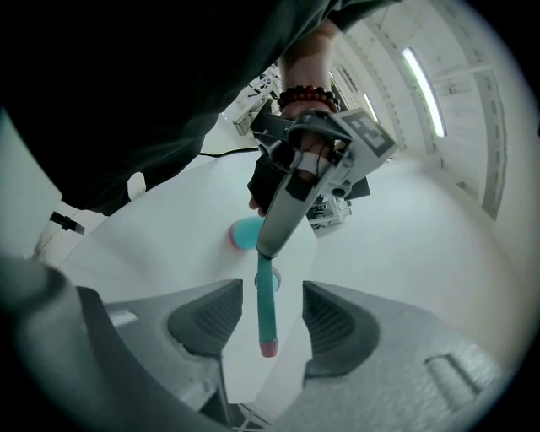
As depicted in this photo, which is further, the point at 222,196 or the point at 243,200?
the point at 243,200

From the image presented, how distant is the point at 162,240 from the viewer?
18.6 centimetres

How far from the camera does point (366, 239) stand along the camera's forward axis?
122.8 cm

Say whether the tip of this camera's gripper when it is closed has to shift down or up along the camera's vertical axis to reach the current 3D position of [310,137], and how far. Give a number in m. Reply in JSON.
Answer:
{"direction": "up", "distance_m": 0.128}

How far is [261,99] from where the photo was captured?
115.0cm

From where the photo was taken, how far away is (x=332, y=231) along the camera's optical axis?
166.2 centimetres

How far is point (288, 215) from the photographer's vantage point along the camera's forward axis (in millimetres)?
103

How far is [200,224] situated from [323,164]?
0.25 m

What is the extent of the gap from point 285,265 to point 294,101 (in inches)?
17.92

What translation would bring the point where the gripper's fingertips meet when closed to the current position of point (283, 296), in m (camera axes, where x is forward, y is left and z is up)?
(0.299, -0.047, -0.228)

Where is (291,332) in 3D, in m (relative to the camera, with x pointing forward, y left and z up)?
(0.852, -0.168, -0.971)

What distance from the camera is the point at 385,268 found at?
0.86m

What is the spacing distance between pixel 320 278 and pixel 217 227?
125.3 cm

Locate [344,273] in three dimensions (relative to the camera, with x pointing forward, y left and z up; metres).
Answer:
(1.071, -0.702, -0.548)

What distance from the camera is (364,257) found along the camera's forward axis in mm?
1072

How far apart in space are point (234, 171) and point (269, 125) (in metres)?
0.25

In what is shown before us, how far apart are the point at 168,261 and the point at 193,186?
6.35 inches

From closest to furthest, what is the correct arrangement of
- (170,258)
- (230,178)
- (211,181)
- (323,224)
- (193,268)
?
(170,258) < (193,268) < (211,181) < (230,178) < (323,224)

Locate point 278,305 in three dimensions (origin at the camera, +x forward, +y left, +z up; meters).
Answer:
(0.378, -0.022, -0.299)

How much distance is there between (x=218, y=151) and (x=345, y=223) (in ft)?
5.99

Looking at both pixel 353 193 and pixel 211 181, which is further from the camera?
pixel 353 193

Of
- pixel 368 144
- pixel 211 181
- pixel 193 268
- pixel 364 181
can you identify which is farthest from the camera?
pixel 364 181

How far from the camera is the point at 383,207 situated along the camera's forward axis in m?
1.43

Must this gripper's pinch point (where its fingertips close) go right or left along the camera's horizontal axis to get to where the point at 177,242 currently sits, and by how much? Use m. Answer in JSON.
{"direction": "left", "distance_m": 0.170}

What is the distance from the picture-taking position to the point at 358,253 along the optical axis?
3.807 ft

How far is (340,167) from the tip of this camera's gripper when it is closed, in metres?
0.13
